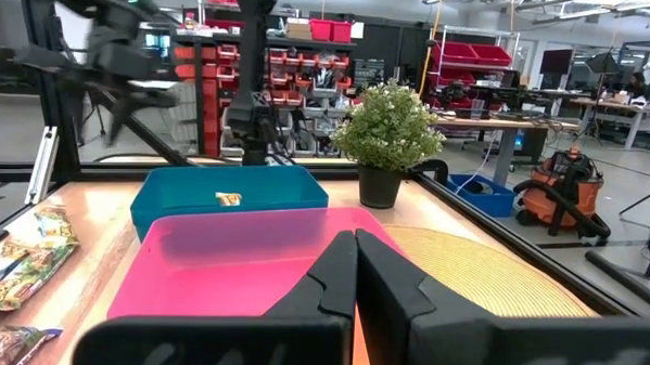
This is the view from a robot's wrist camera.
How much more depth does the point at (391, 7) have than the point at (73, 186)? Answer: 3.64 meters
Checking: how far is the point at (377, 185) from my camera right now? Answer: 0.62 meters
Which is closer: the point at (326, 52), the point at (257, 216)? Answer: The point at (257, 216)
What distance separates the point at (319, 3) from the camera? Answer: 4.09 meters
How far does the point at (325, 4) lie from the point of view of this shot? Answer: 4.15 meters
